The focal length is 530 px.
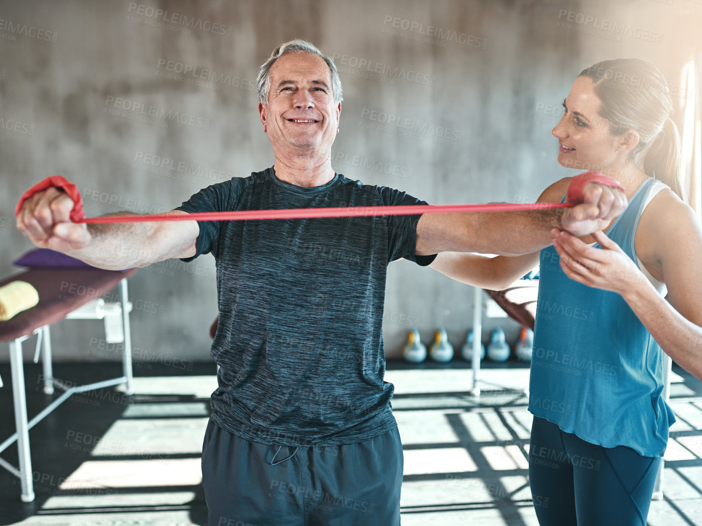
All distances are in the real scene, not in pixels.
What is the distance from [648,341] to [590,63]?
340 centimetres

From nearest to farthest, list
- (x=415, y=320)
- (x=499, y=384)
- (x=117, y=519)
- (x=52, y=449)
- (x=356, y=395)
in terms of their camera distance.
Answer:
(x=356, y=395) → (x=117, y=519) → (x=52, y=449) → (x=499, y=384) → (x=415, y=320)

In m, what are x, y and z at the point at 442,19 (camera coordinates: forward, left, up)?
(3.87, -0.66, 1.76)

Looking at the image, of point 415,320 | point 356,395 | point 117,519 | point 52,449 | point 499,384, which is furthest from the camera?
point 415,320

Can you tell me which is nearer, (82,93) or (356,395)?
(356,395)

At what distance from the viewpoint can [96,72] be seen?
368cm

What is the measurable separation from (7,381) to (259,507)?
11.0 ft

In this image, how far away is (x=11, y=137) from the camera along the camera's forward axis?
369cm

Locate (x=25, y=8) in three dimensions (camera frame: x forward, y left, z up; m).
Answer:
(3.58, 2.23, 1.74)

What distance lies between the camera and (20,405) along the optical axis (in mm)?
2299

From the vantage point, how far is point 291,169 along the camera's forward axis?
1.19 meters

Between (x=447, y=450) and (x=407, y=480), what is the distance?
36 centimetres

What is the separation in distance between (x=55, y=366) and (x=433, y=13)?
3773mm

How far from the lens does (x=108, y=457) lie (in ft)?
8.74

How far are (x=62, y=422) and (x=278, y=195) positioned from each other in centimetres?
258

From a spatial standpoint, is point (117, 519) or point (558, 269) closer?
point (558, 269)

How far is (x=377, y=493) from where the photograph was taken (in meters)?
1.10

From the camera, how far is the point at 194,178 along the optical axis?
3.84 m

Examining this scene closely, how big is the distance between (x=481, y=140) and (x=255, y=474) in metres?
3.46

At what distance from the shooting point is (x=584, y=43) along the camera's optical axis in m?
3.97

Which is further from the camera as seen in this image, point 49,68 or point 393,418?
point 49,68

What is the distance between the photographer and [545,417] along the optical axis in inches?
51.6

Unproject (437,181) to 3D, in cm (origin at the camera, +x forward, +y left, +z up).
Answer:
(404, -66, 62)
